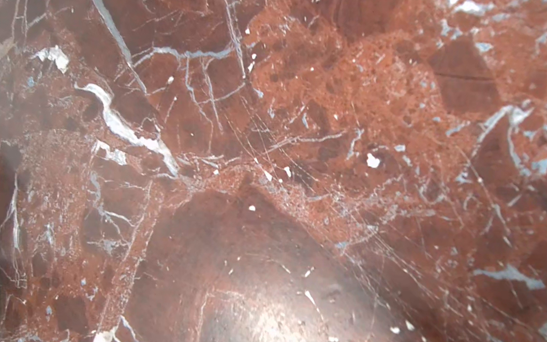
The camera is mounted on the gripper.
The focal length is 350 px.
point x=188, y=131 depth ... 8.3 in
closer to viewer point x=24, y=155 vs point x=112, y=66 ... point x=112, y=66
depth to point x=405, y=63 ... 5.8 in
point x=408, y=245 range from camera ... 5.3 in
